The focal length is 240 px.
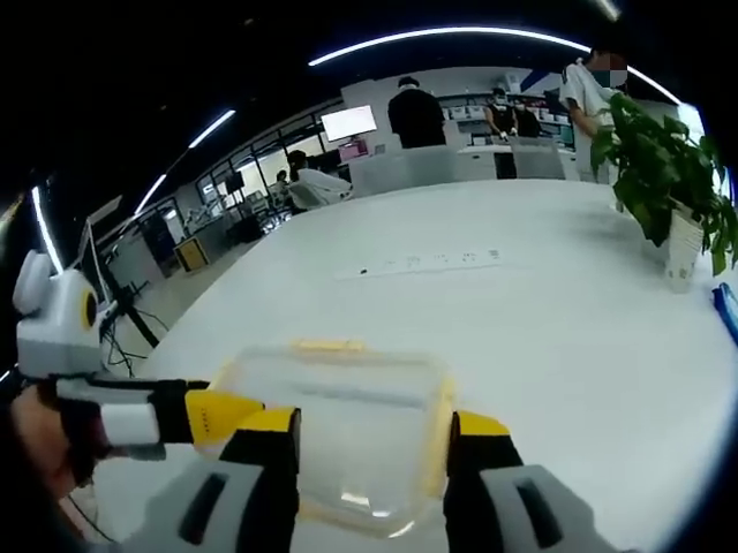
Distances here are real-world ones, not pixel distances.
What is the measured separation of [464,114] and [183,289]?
5744mm

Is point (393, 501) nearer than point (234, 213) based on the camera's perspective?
Yes

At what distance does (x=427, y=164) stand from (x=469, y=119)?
3.78 meters

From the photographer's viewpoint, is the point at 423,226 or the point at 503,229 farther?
the point at 423,226

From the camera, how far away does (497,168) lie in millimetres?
2015

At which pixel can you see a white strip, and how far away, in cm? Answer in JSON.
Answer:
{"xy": [427, 263], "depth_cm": 37.0}

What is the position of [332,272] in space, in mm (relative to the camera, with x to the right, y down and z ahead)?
(-69, -45, 434)

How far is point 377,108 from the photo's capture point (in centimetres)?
343.6

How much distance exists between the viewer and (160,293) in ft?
12.23

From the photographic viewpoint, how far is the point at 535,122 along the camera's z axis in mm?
2231

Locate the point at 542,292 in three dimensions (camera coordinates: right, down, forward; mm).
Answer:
(211, -6, 246)

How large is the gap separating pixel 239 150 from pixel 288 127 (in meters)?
1.27

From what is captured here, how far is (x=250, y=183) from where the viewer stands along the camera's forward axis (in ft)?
15.18

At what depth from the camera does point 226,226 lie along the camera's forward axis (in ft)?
14.14

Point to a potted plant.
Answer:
(669,190)

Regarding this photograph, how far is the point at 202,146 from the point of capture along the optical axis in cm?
363.8

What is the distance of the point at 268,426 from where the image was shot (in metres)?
0.08

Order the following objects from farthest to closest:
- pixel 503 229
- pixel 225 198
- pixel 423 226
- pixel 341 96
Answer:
1. pixel 225 198
2. pixel 341 96
3. pixel 423 226
4. pixel 503 229

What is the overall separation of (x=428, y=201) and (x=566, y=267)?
1.575ft
